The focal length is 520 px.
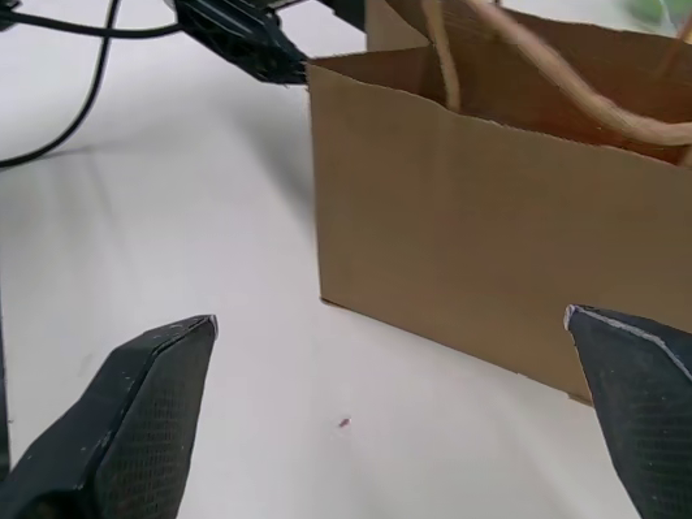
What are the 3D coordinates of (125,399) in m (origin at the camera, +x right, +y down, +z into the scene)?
(-0.028, 0.018, 0.065)

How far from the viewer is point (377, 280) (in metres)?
0.257

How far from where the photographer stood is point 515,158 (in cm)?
18.2

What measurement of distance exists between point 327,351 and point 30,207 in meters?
0.232

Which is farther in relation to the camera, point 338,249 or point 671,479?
point 338,249

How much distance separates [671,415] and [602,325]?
0.023 m

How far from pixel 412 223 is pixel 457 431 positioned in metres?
0.100

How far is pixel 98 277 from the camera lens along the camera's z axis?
307mm

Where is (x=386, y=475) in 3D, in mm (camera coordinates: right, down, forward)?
(19, 98, 229)

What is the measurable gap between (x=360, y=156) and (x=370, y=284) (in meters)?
0.073

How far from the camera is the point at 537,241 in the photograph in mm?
199

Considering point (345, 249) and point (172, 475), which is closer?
point (172, 475)

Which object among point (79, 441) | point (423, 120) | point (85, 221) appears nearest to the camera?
point (79, 441)

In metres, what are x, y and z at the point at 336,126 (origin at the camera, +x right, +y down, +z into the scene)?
(-0.004, -0.054, 0.211)

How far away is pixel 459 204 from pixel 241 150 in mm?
198

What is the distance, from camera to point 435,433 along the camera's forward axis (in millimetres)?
238

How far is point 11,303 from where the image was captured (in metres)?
0.301

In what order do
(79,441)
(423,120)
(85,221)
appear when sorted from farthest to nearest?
(85,221) > (423,120) > (79,441)

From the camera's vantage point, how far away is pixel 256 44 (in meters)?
0.250

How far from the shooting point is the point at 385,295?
10.33 inches

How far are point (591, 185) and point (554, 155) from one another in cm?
1.6

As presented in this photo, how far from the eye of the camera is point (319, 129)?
0.215 meters

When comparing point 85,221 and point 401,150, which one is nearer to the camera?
point 401,150
